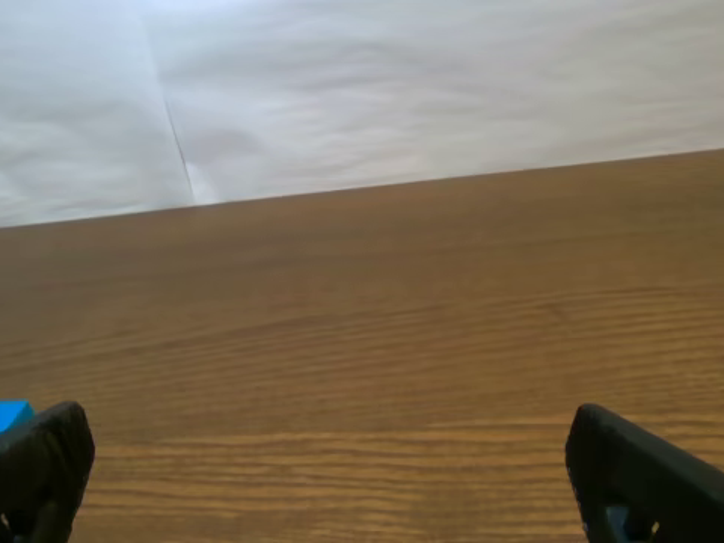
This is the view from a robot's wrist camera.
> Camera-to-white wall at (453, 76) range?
0.568 m
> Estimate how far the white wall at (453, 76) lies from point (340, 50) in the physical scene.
0.131 m
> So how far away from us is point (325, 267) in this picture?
0.486 m
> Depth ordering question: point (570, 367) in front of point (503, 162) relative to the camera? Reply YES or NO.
YES
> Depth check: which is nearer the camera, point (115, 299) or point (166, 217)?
point (115, 299)
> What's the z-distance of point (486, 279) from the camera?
0.443 m
